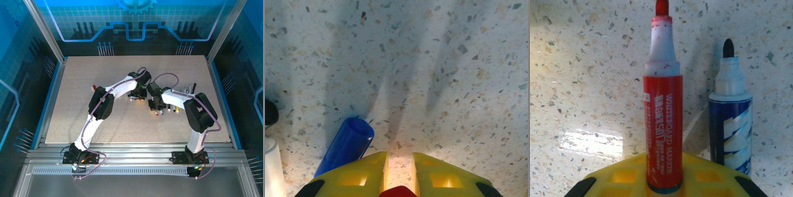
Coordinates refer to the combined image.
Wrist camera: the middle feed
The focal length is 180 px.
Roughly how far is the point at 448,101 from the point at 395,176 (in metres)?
0.052

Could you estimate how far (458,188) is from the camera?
0.191ft

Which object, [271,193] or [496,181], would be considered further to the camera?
[496,181]

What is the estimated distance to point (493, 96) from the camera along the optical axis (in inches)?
3.57

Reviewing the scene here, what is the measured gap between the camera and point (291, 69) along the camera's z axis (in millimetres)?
73

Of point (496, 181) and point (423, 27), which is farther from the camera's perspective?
point (496, 181)

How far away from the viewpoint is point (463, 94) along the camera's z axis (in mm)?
88

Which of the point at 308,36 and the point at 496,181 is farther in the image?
the point at 496,181

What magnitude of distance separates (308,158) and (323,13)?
6.9cm

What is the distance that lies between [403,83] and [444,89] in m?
0.020

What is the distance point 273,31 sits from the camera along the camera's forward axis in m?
0.067

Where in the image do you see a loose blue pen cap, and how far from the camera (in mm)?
(346, 145), 77 mm

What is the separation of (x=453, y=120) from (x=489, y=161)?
0.130 ft

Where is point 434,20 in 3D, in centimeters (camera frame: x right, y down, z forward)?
(1.6, -3.2, 7.3)

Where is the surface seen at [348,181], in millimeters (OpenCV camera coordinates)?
(-19, 33, 71)

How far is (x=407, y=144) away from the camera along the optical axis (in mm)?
95

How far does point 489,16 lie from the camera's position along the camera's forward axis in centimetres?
7.5

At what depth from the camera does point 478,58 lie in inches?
3.22
